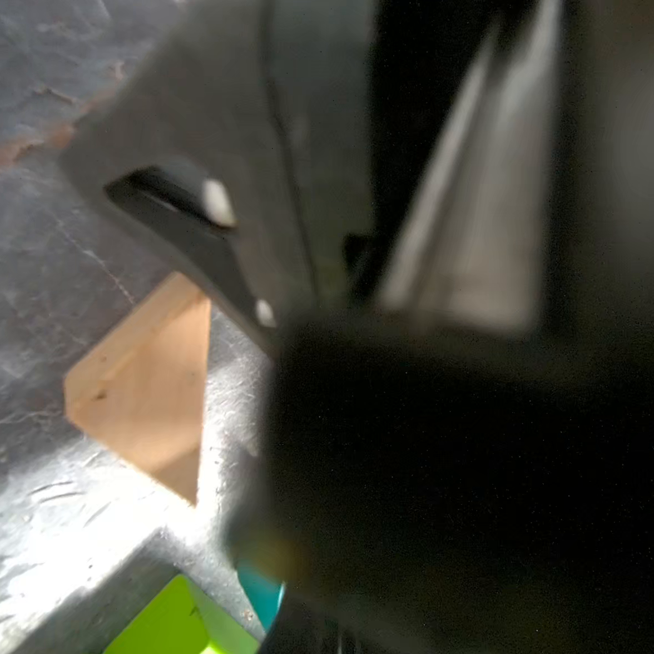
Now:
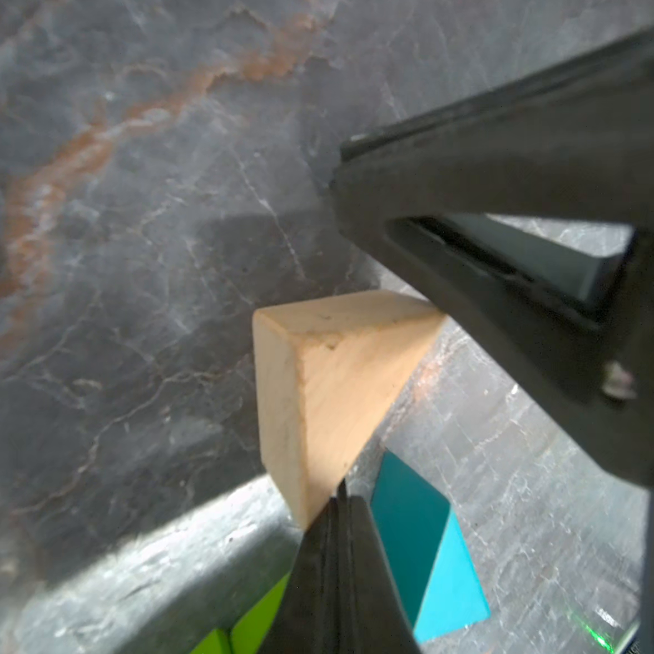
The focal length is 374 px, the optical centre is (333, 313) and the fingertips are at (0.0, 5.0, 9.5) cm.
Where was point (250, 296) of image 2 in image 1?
[84, 337]
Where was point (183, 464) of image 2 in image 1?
[27, 500]
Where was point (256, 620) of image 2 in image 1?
[125, 642]
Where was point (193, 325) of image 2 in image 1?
[22, 369]
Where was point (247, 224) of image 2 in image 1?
[73, 273]
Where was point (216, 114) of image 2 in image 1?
[26, 180]
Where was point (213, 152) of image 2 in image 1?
[27, 214]
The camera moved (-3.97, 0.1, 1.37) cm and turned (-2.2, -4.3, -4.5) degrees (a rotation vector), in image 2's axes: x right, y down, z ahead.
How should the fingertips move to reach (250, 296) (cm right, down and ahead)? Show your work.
Match in image 1: (84, 337)
Lens distortion: small
Corrected for the turn = (84, 337) rotated by (2.2, 4.3, 4.5) degrees = (122, 304)
Shift in x = 122 − 250 = -128 px
Pixels from centre = 122 − 333 = -211 px
Depth = (focal length × move right − pixels from centre × move ahead) ÷ shift = (374 × (-3.97) − (-211) × 1.37) ÷ (-128) = (-1484.78 − (-289.07)) ÷ (-128) = -1195.71 ÷ (-128) = 9.3 cm
Right of the camera = (x − centre x) × depth ÷ focal length = (250 − 333) × 9.3 ÷ 374 = -2.1 cm
Down from the camera = (y − centre y) × depth ÷ focal length = (296 − 313) × 9.3 ÷ 374 = -0.4 cm
From the fingertips = (right, down, depth) − fingertips = (-2.1, -0.4, 9.3) − (0.0, 5.0, 9.5) = (-2.1, -5.4, -0.2) cm
Between the fingers? no
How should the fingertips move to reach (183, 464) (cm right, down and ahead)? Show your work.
Match in image 1: (27, 500)
Lens distortion: small
Corrected for the turn = (27, 500) rotated by (2.2, 4.3, 4.5) degrees = (64, 451)
Shift in x = 64 − 183 = -119 px
Pixels from centre = 64 − 333 = -269 px
Depth = (focal length × move right − pixels from centre × move ahead) ÷ shift = (374 × (-3.97) − (-269) × 1.37) ÷ (-119) = (-1484.78 − (-368.53)) ÷ (-119) = -1116.25 ÷ (-119) = 9.4 cm
Right of the camera ≈ -3.7 cm
Down from the camera ≈ 3.6 cm
From the fingertips = (right, down, depth) − fingertips = (-3.7, 3.6, 9.4) − (0.0, 5.0, 9.5) = (-3.7, -1.4, -0.1) cm
Between the fingers? maybe
